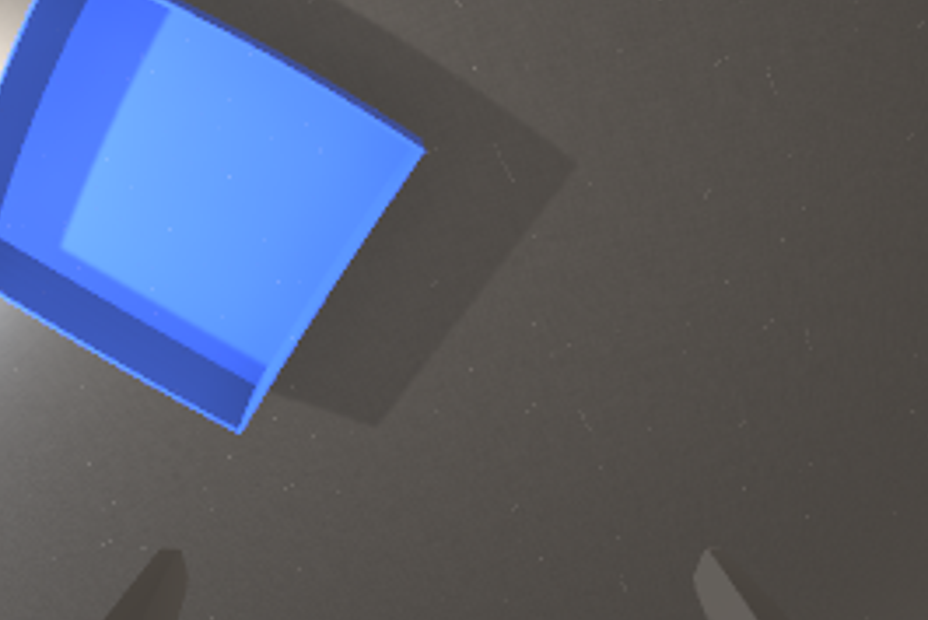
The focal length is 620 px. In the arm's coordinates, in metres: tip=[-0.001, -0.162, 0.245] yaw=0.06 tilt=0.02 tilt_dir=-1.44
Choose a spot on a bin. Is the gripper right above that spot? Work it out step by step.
Bin: at (169, 187)
Spot straight below the gripper: (414, 205)
Offset right in the image ≈ -0.149 m
Offset up in the image ≈ 0.015 m
Image right, in the arm's axes = (cos(yaw), sin(yaw)) = (cos(0.06), sin(0.06)) = (0.998, 0.060)
Image up, in the arm's axes = (-sin(yaw), cos(yaw)) = (-0.060, 0.998)
Move = offset right * image right + offset up * image up = -0.149 * (0.998, 0.060) + 0.015 * (-0.060, 0.998) = (-0.150, 0.006) m
Target = tip + move = (-0.001, -0.162) + (-0.150, 0.006) = (-0.151, -0.156) m
Length of the move = sqrt((-0.150)^2 + 0.006^2) = 0.150 m
Lined up (within 0.02 m)? 0.150 >= 0.02, so no
